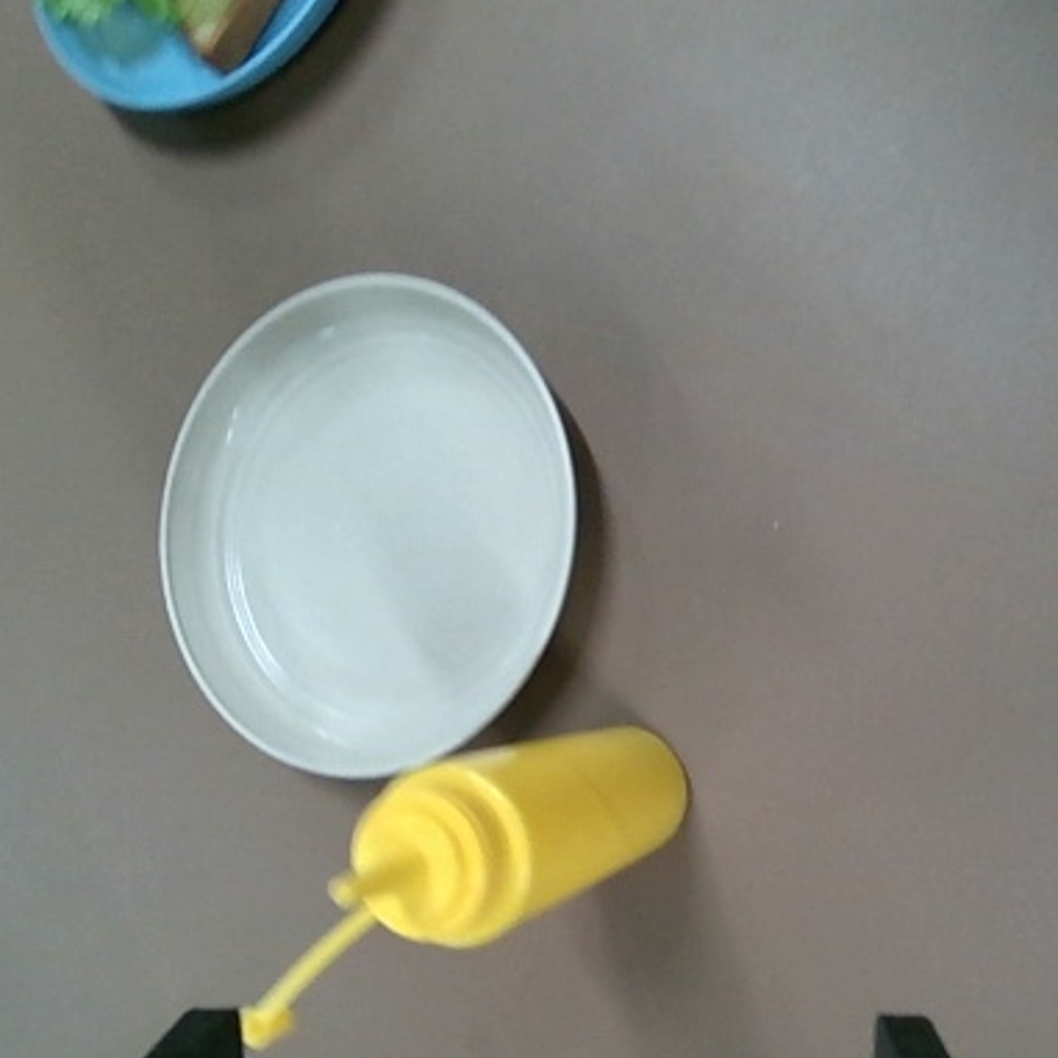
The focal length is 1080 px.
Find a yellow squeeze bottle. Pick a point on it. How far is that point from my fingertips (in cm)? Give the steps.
Where the fingertips would meet: at (569, 1039), depth ≈ 16.4 cm
Yellow squeeze bottle: at (476, 840), depth ≈ 26.0 cm
Forward = object depth - fingertip depth = 26.0 - 16.4 = 9.6 cm
Right of the fingertips ≈ -2.9 cm
Down from the fingertips ≈ -1.3 cm
Straight-line distance = √(forward² + right² + down²) = √(9.6² + (-2.9)² + (-1.3)²) = 10.1 cm
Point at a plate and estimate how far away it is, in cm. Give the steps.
Position in the image: (370, 492)
Edges: (367, 276), (367, 776)
Apparent size = 776 - 276 = 500 px
Actual size ≈ 19.7 cm
Distance = focal length · actual size / apparent size = 1080 · 19.7 / 500 = 42.6 cm
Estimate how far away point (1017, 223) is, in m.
0.36
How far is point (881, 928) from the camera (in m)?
0.37
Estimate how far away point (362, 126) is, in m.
0.46
